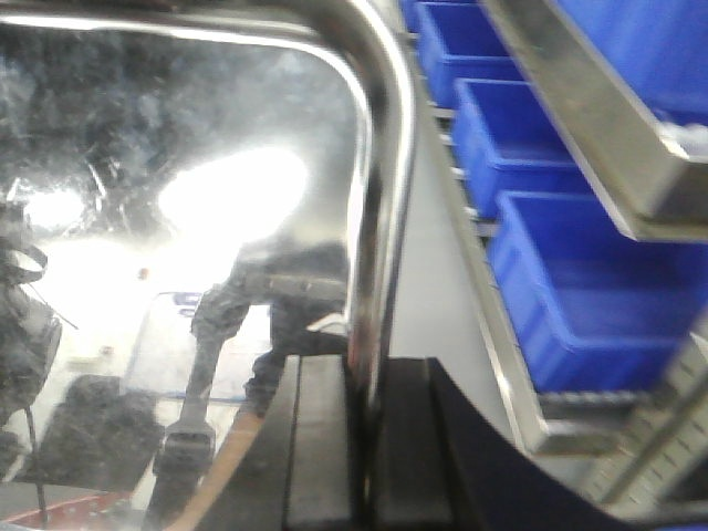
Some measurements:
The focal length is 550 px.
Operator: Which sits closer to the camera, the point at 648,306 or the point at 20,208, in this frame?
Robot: the point at 20,208
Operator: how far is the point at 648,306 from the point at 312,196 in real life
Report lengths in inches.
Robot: 40.1 inches
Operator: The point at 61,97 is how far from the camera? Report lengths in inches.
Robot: 6.0 inches
